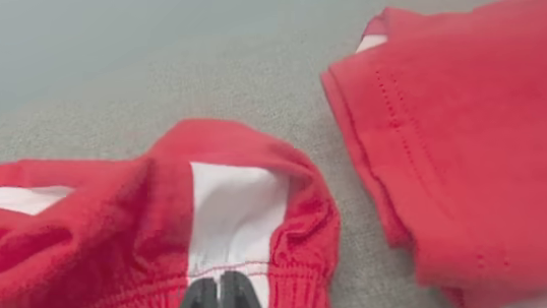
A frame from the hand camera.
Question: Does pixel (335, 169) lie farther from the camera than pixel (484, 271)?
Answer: Yes

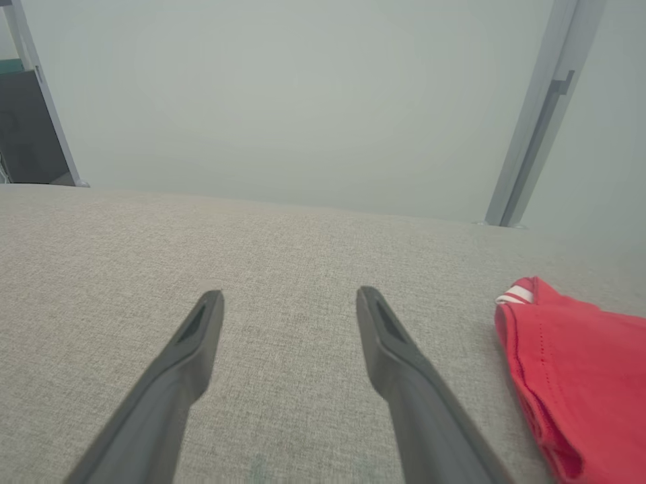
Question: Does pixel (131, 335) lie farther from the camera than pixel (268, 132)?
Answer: No

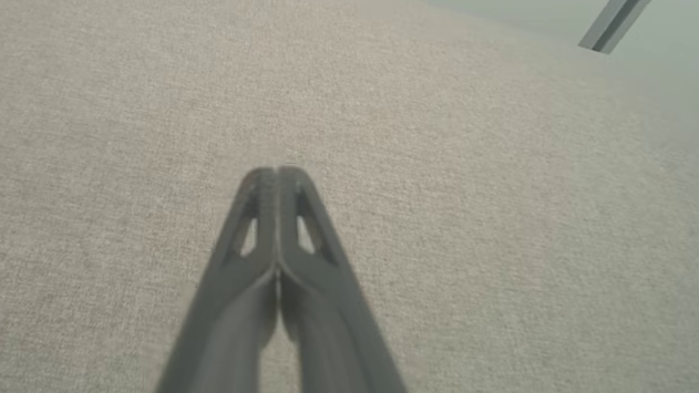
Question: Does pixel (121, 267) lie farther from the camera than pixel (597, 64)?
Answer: No

